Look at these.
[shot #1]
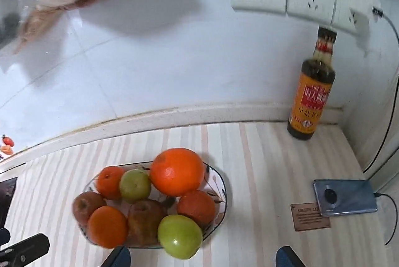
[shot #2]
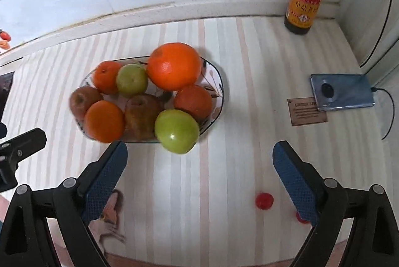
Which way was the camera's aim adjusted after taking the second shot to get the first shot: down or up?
Up
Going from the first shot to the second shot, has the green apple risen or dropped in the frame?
Risen
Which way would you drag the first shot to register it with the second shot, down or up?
Up
